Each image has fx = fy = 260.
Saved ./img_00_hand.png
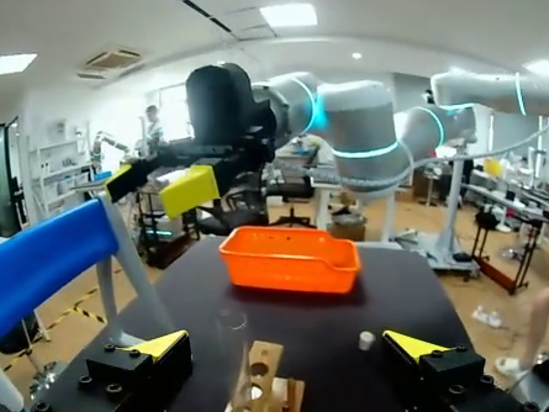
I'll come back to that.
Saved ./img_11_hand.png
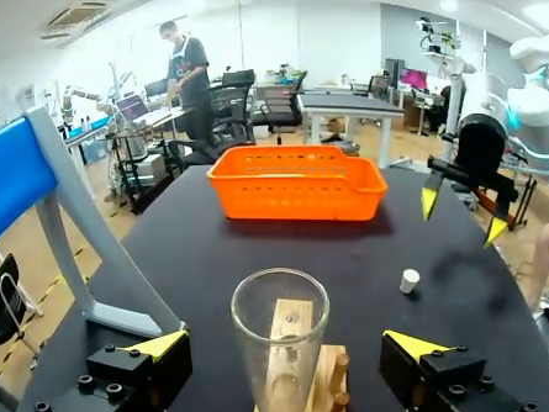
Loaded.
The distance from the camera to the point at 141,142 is 254.8 centimetres.
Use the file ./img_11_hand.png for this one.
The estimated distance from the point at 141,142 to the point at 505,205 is 297.7 centimetres.
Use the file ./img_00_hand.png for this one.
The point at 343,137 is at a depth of 34.3 centimetres.
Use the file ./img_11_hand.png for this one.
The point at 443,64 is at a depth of 167.1 centimetres.
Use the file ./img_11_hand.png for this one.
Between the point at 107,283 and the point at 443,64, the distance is 255.3 centimetres.
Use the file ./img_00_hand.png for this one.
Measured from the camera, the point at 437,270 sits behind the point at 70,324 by 65.6 centimetres.
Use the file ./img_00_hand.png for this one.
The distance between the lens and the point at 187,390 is 28.8 centimetres.
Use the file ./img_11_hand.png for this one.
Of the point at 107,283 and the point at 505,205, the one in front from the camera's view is the point at 505,205.
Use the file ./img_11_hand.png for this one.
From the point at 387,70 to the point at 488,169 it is 509.8 centimetres.
